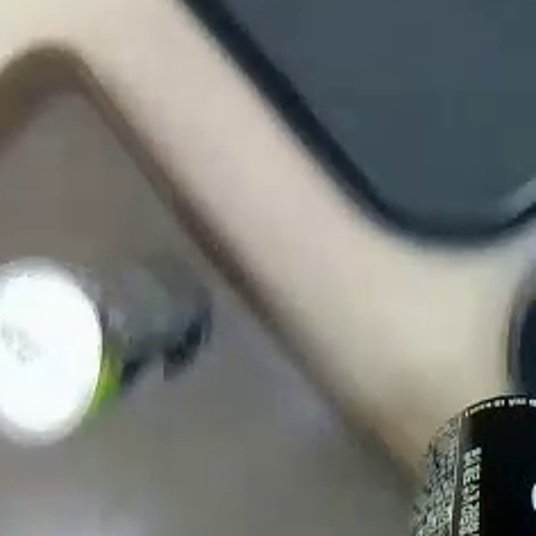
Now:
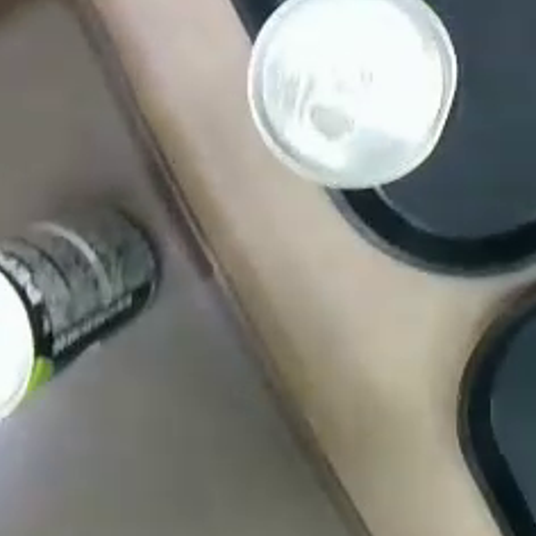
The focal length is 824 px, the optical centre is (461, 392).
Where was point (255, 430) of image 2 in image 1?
[326, 451]
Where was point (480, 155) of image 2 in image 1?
[478, 144]
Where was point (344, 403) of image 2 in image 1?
[405, 405]
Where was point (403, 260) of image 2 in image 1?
[430, 253]
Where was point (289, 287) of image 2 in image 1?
[332, 305]
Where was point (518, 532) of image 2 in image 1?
out of view
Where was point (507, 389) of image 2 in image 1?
out of view
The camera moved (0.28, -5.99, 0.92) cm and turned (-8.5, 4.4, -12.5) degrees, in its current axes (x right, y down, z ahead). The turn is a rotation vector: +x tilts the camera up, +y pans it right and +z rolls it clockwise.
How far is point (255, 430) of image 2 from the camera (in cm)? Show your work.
In image 1: (326, 451)
Lens distortion: small
With the camera's turn undone = (326, 451) rotated by (8.5, -4.4, 12.5) degrees = (264, 291)
Shift in y = 291 - 430 = -139 px
Pixels from centre = 291 - 392 = -101 px
Depth = (focal length · move down - pixels from centre · move ahead) / shift = (824 · (-5.99) - (-101) · 0.92) / (-139) = (-4935.76 - (-92.92)) / (-139) = -4842.84 / (-139) = 34.8 cm
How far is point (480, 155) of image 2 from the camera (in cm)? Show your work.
In image 1: (478, 144)
Lens distortion: too large to triangulate
Depth ≈ 30.8 cm
